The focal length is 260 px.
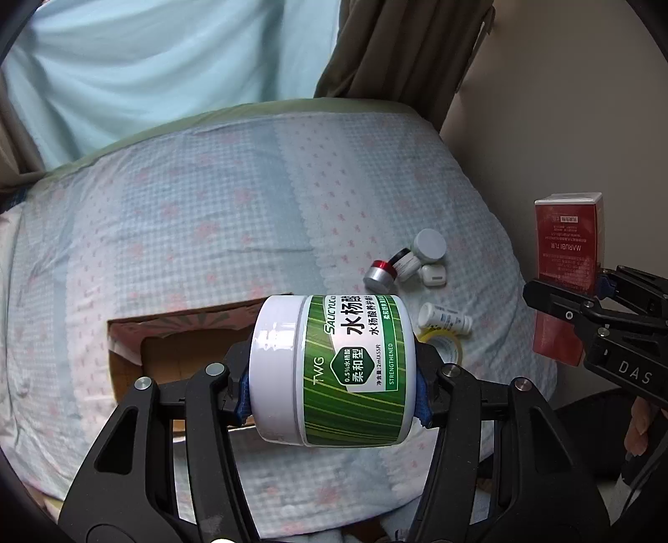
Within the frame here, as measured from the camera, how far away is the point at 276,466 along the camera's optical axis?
310mm

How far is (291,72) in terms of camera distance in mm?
779

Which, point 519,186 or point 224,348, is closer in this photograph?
point 224,348

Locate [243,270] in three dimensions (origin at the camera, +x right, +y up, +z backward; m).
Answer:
(-0.167, -0.028, -0.452)

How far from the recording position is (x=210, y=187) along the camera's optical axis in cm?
51.1

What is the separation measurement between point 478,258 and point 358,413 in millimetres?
586

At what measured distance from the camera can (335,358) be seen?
2.79 inches

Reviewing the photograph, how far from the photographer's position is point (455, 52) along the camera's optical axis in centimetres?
58.8

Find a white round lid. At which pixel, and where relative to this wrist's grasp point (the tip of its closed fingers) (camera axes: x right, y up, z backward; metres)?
(428, 244), offset (0.191, 0.056, -0.365)

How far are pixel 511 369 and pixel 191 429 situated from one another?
2.037 ft

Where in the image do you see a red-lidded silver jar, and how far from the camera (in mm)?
(380, 274), 446 mm

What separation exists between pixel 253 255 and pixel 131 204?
0.349 metres

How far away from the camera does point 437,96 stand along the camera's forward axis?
0.759m

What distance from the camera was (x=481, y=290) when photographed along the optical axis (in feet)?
1.677

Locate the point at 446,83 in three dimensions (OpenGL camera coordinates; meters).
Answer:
(0.399, 0.611, -0.701)

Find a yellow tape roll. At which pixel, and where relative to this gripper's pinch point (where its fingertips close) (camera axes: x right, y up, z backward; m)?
[444,344], offset (0.215, -0.138, -0.316)

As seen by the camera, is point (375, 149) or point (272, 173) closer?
point (272, 173)

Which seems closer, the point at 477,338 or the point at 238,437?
the point at 238,437

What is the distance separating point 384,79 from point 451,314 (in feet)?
2.479

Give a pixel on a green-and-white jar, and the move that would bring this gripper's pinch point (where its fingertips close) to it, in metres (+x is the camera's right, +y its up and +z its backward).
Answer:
(334, 369), offset (0.000, 0.002, 0.061)

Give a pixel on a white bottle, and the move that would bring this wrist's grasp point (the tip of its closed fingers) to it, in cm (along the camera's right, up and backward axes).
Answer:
(444,319), offset (20.3, -8.3, -30.0)

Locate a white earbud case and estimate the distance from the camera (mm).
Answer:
(433, 275), 495 mm

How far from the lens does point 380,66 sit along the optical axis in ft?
2.110
